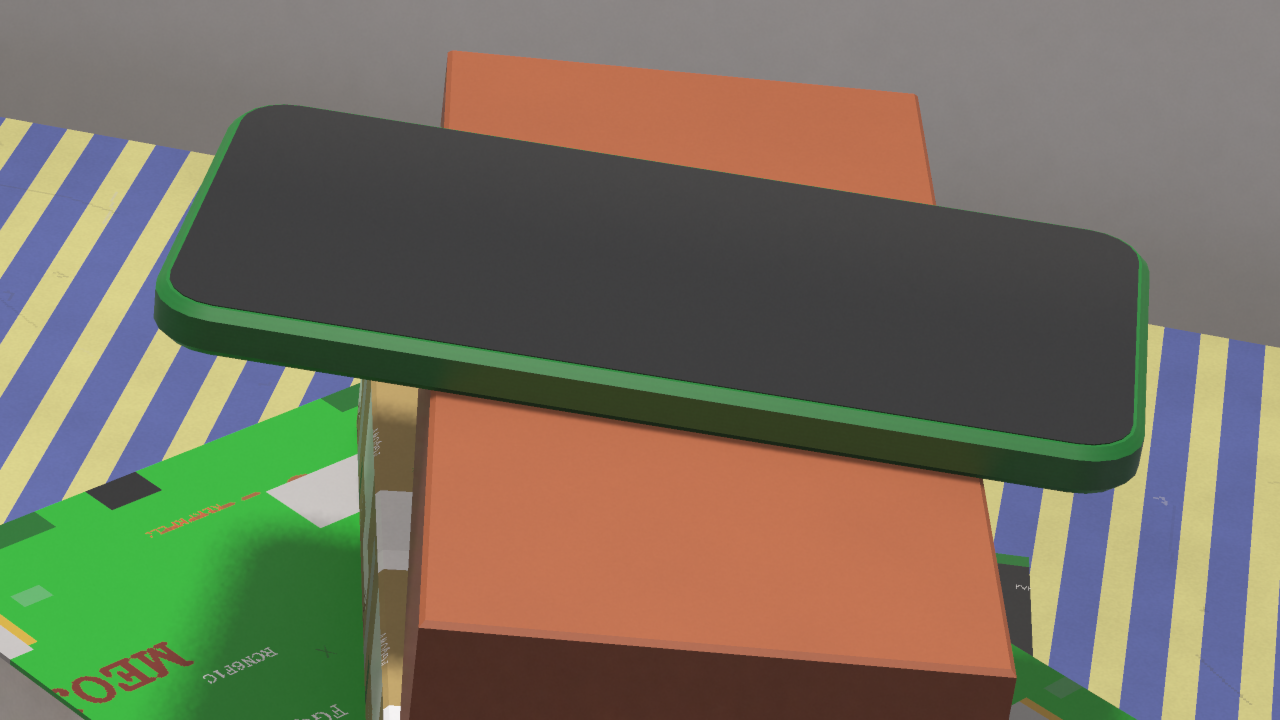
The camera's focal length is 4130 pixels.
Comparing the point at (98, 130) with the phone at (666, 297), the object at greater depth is the point at (98, 130).
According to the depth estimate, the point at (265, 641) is 68 cm from the camera.
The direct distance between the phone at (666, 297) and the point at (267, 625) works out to 11 cm.
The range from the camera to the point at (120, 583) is 69 cm.
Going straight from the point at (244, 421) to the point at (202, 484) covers 17 cm.
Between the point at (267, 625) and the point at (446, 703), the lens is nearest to the point at (446, 703).
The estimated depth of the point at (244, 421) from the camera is 89 cm.
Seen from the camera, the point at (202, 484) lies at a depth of 72 cm.
